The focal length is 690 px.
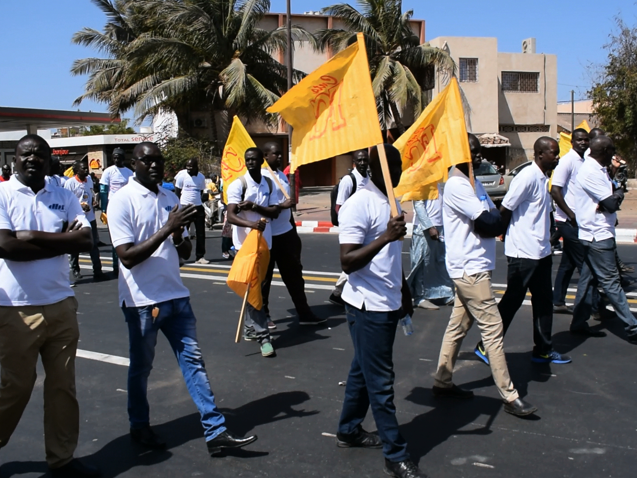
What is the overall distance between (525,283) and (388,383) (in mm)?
2151

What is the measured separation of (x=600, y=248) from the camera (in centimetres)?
633

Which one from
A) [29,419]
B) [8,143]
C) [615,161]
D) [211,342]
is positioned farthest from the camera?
[8,143]

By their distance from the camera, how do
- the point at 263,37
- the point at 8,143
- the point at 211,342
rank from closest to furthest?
the point at 211,342 → the point at 263,37 → the point at 8,143

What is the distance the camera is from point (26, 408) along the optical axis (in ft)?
16.6

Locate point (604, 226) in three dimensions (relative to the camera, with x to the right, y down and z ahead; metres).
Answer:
(2.64, -0.12, 6.33)

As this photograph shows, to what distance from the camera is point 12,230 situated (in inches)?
145

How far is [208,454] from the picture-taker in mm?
4200

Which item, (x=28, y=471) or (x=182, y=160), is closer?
(x=28, y=471)

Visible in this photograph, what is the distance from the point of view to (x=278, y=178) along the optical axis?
7096 millimetres

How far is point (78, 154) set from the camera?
38.8 metres

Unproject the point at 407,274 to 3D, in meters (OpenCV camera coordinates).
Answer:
(1.28, 0.51, 9.87)

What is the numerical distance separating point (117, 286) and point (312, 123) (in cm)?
655

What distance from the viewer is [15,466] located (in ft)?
13.5

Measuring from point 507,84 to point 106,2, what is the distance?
19.4 metres

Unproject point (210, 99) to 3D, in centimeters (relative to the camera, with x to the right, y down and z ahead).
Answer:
(-473, -610, 3024)

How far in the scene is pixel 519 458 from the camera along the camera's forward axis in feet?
13.2

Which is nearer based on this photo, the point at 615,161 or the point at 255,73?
the point at 615,161

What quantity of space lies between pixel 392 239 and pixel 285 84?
88.6ft

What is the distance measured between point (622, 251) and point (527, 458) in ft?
28.9

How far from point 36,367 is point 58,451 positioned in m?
0.49

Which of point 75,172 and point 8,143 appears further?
point 8,143

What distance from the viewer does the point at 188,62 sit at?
28164 mm
